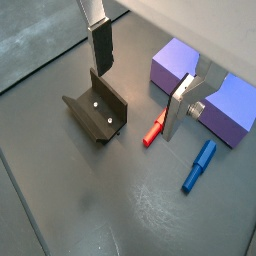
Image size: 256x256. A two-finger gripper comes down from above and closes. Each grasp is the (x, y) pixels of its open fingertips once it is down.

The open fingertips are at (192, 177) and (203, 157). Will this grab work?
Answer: No

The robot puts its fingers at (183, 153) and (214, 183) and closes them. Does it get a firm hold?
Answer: Yes

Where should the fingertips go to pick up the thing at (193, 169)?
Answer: [[188, 158], [208, 177]]

